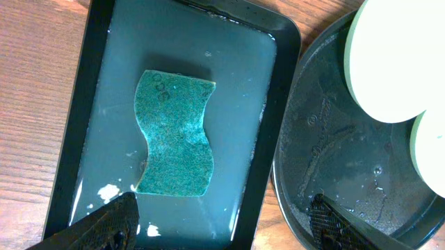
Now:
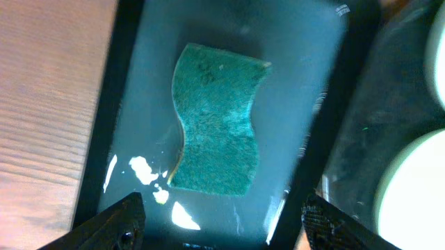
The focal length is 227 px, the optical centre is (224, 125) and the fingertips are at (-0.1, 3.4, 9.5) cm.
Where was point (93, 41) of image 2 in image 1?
[61, 68]
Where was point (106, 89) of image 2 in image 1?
[74, 110]
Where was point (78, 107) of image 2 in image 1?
[48, 128]
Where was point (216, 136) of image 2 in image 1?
[175, 145]
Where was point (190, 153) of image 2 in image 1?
[153, 161]
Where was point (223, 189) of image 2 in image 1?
[184, 191]
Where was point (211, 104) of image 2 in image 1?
[168, 118]
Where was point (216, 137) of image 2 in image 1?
[175, 145]
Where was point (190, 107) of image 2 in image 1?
[151, 122]
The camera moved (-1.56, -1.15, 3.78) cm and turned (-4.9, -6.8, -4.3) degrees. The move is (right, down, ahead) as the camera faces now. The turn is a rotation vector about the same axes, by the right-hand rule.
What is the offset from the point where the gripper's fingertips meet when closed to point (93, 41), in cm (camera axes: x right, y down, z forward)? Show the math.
Match in image 1: (61, 68)
Lens distortion: small
Without the rotation = (61, 68) rotated by (4.9, 6.8, 4.3) degrees = (100, 41)
Disparity in x = 100 - 93 = 7 px, too small to triangulate
Depth by eye ≈ 17.8 cm
Right of the camera ≈ -10.4 cm
Down from the camera ≈ -6.7 cm
From the fingertips = (right, down, depth) - fingertips = (-10.4, -6.7, 17.8) - (-0.1, 3.4, 9.5) = (-10.3, -10.1, 8.3) cm
Between the fingers? no
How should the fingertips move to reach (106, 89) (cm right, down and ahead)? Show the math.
Match in image 1: (74, 110)
Lens distortion: small
Without the rotation = (74, 110) rotated by (4.9, 6.8, 4.3) degrees = (111, 82)
Disparity in y = 82 - 89 = -7 px, too small to triangulate
Depth by eye ≈ 17.6 cm
Right of the camera ≈ -9.3 cm
Down from the camera ≈ -2.8 cm
From the fingertips = (right, down, depth) - fingertips = (-9.3, -2.8, 17.6) - (-0.1, 3.4, 9.5) = (-9.2, -6.2, 8.1) cm
Between the fingers? no
